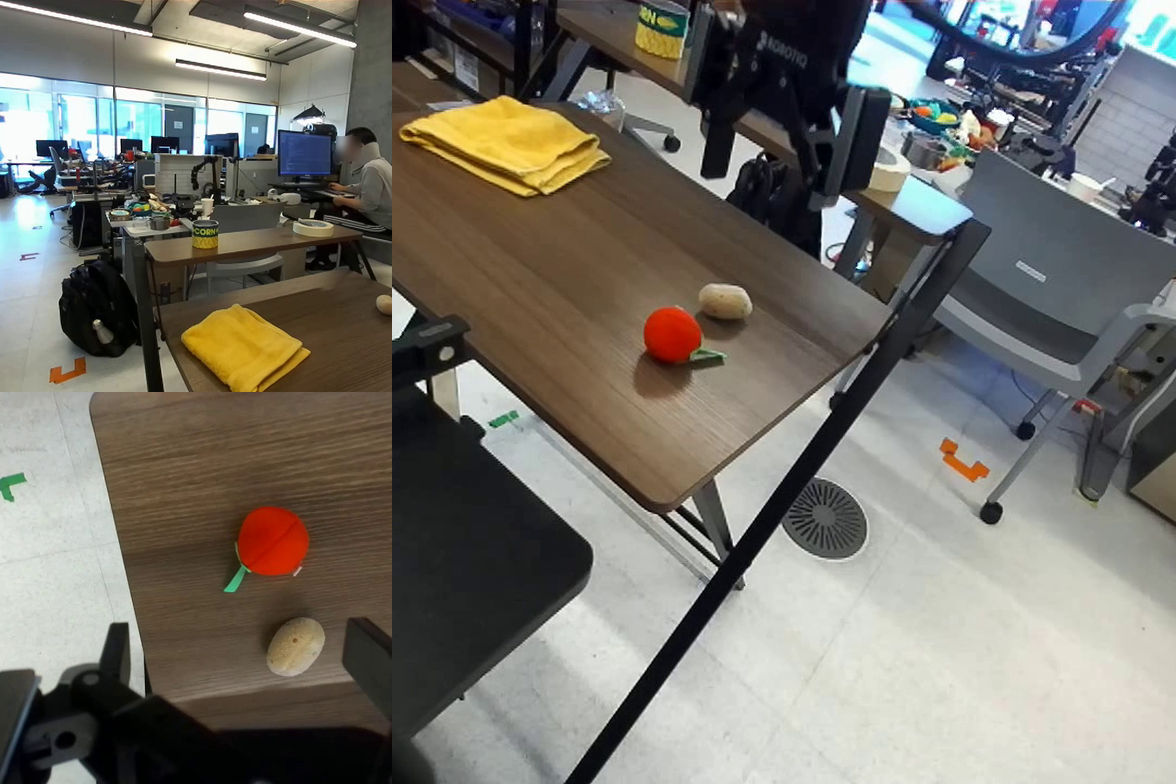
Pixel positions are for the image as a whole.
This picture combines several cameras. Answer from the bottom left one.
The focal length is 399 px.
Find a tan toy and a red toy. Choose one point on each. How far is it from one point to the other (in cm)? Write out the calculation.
Tan toy: pixel (295, 647), depth ~ 34.6 cm
Red toy: pixel (272, 541), depth ~ 31.7 cm
Difference in the image plane ~ 9.2 cm
Depth difference = 34.6 - 31.7 = 2.9 cm
Straight-line distance = sqrt(difference in the image plane**2 + depth difference**2) = sqrt(9.2**2 + 2.9**2) = 9.6 cm
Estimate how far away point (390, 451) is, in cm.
32.3
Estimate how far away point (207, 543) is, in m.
0.35
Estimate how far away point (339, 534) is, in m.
0.34
